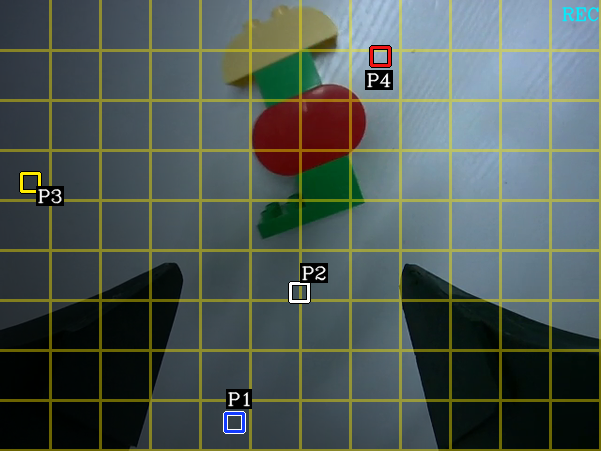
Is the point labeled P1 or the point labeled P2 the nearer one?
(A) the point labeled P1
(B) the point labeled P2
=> (B) the point labeled P2
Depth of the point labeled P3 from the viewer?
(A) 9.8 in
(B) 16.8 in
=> (A) 9.8 in
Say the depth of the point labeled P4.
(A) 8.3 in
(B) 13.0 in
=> (A) 8.3 in
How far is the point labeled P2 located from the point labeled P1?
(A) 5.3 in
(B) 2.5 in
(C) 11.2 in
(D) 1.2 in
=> (A) 5.3 in
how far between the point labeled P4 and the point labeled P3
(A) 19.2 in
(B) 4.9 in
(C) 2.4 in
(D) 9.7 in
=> (D) 9.7 in
